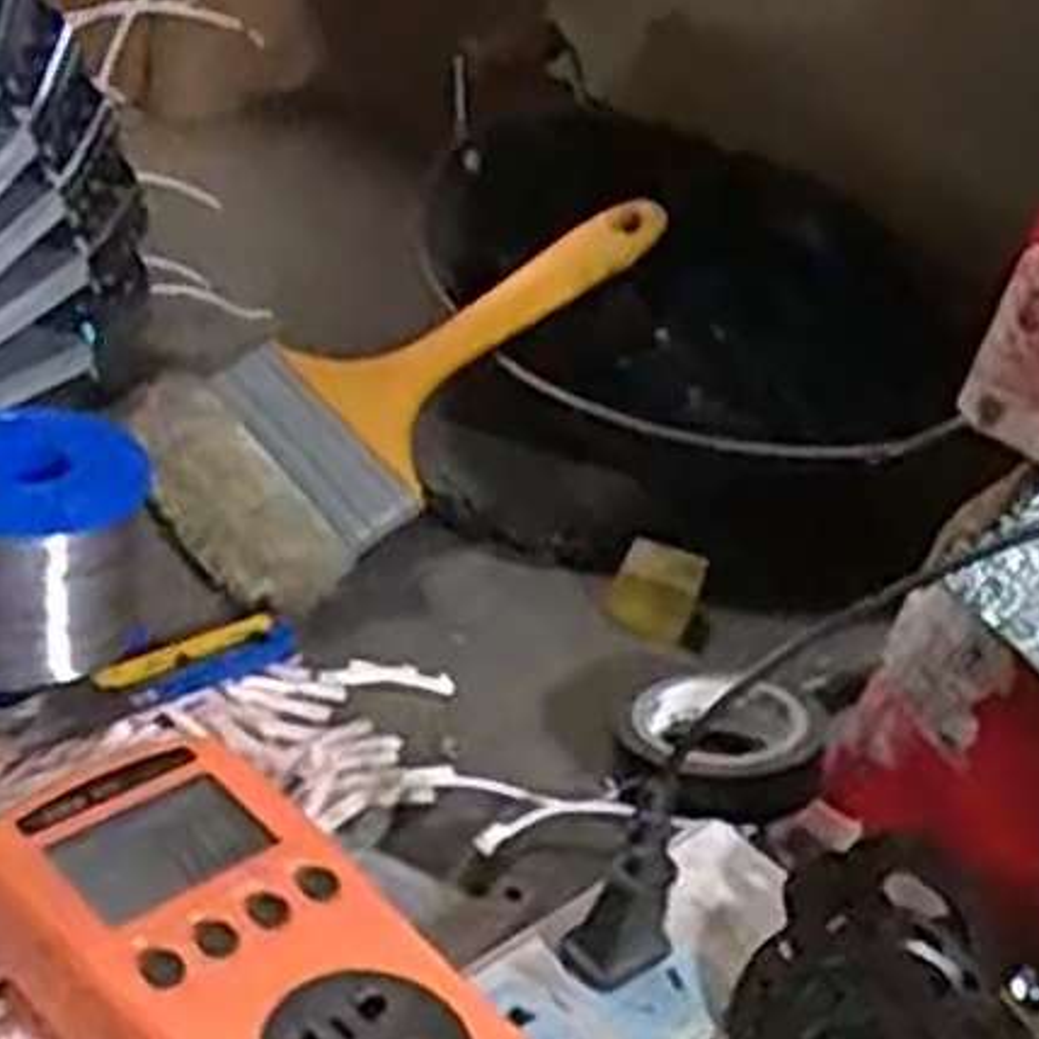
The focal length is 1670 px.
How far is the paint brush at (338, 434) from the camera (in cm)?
57.4
